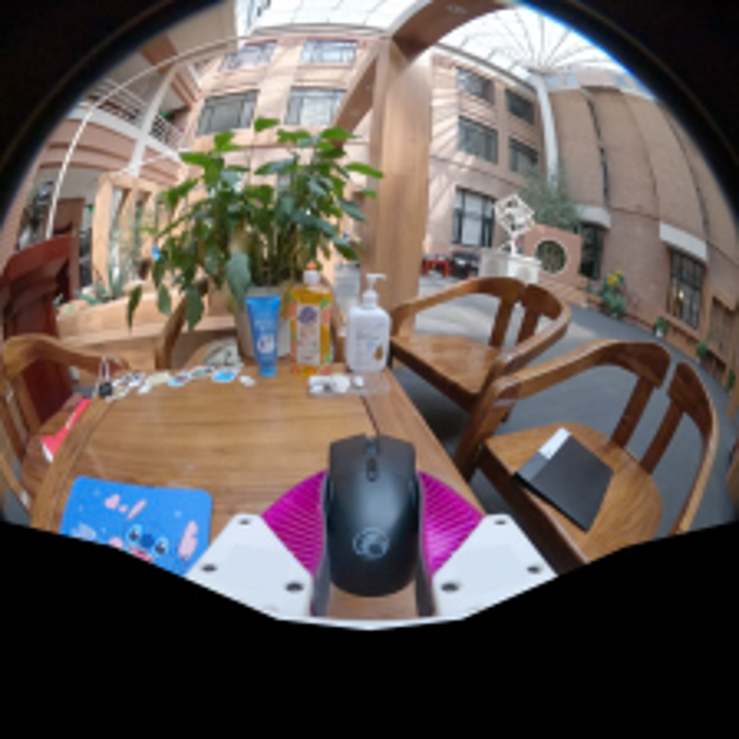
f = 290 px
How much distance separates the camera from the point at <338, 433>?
It's roughly 42.2 centimeters from the lens.
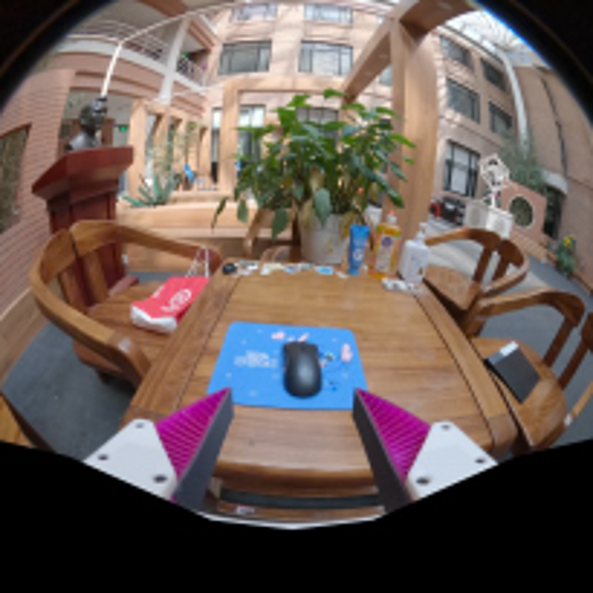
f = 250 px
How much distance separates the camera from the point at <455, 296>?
It's roughly 110.9 centimeters from the lens.
